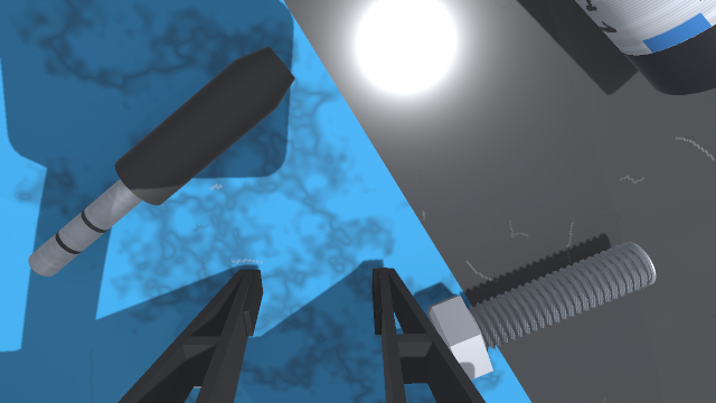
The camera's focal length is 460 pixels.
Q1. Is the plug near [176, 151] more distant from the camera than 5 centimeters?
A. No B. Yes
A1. B

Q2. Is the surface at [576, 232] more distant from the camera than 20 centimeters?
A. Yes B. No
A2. B

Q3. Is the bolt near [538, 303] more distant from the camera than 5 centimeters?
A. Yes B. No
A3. A

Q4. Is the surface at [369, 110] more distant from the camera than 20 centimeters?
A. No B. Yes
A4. A

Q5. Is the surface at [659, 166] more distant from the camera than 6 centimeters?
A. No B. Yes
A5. B

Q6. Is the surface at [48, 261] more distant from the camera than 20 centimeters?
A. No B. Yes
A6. A

